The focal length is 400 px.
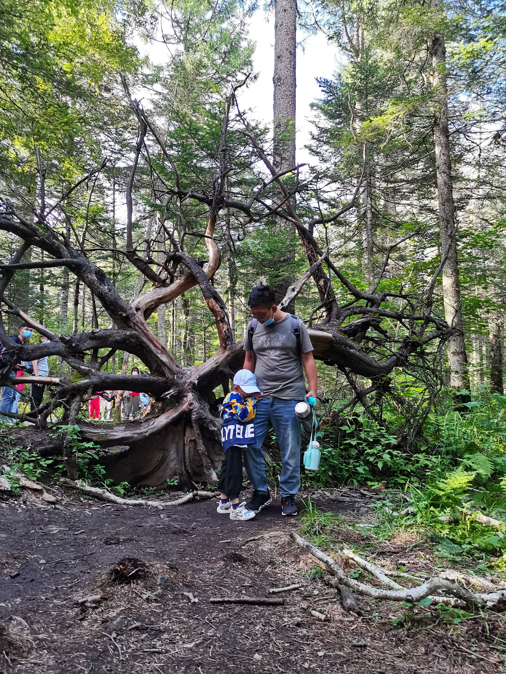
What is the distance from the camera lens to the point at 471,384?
49.3 feet

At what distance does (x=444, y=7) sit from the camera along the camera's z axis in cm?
884

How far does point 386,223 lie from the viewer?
13.3m

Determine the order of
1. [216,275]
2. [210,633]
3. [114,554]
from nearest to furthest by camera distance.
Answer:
[210,633] → [114,554] → [216,275]

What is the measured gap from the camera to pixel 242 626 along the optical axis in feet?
7.27

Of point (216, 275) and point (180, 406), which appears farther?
point (216, 275)

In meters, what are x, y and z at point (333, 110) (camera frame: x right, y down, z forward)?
(2.80, -7.93, 13.98)

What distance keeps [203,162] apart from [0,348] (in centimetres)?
604

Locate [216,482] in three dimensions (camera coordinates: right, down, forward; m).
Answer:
(-0.50, 2.04, 5.59)

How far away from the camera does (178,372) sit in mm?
6301

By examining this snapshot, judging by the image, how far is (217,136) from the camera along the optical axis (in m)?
8.09

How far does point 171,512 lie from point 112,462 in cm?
142

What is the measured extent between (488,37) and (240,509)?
9.67 m

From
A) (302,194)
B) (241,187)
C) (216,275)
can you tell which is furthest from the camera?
(216,275)

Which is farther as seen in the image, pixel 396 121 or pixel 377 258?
pixel 377 258

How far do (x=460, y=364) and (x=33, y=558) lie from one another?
8.62 metres

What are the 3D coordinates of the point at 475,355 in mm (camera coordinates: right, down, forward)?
(16217, 1353, 29234)

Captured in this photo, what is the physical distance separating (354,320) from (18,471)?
5635mm

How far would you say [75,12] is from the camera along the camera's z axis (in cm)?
891

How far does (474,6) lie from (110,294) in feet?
38.1

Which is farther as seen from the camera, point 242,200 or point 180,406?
point 242,200

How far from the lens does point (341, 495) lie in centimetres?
515

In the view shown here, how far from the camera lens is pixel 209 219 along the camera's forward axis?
7.00 metres
